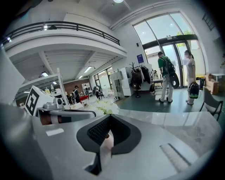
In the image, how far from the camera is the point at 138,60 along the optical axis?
8.296ft

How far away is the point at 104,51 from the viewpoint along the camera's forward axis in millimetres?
1899

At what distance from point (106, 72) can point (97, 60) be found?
1640 millimetres

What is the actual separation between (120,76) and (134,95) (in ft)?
4.545

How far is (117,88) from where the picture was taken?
353.9cm

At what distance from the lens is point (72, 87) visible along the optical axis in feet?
14.823

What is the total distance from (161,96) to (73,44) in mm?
3639

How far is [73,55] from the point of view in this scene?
184.9cm

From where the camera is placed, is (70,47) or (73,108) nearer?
(70,47)

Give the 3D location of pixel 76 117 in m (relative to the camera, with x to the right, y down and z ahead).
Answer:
(-0.077, 0.065, 0.098)

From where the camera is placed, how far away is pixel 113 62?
11.809 feet

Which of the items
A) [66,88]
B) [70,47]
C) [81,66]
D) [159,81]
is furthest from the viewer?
[66,88]

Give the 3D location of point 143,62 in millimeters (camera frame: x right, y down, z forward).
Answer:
(1661, -1358, 2404)

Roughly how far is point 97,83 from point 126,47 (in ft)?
12.592

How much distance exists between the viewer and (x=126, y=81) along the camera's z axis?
2.861m

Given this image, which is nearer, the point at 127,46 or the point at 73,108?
the point at 73,108

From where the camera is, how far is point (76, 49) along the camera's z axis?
1539 mm
